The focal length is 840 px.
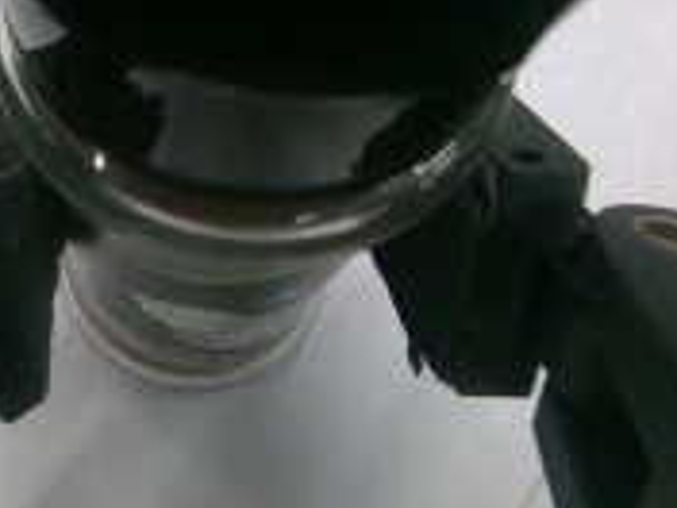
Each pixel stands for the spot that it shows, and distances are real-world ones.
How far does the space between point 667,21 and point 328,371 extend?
0.316 ft

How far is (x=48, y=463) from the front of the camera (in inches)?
4.78

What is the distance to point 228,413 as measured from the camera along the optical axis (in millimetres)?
130

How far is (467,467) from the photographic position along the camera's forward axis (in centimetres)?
13.6

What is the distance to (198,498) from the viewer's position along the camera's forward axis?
0.411 feet

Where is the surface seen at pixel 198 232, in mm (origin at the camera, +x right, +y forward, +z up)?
(-9, 54, 1)

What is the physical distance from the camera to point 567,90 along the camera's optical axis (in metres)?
0.162

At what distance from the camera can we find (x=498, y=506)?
0.445 feet

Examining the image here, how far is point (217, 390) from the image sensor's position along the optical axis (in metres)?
0.129

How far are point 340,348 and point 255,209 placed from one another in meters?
0.085

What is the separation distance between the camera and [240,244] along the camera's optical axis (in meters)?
0.055

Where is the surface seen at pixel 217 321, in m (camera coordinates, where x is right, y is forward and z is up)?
(-0.011, 0.076, -0.006)

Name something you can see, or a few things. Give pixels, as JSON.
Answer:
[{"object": "small glass jar", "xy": [198, 275]}]
